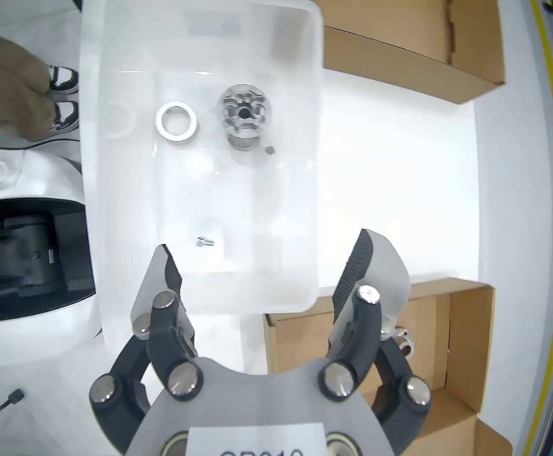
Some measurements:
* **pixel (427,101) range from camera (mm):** 311
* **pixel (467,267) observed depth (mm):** 324
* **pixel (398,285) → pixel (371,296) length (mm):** 15
